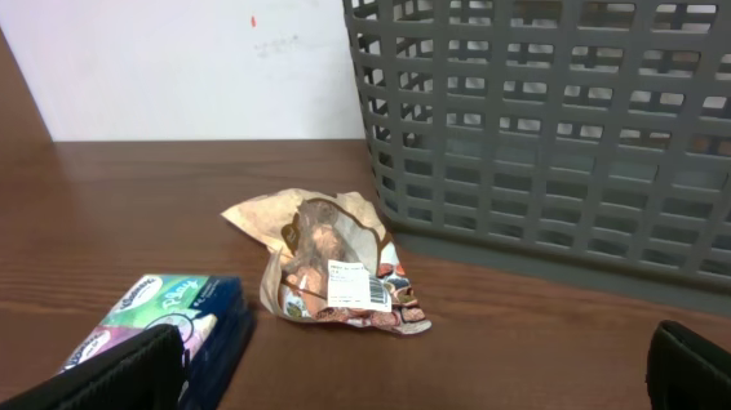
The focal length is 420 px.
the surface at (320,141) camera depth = 62.8 cm
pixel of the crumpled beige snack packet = (329,266)
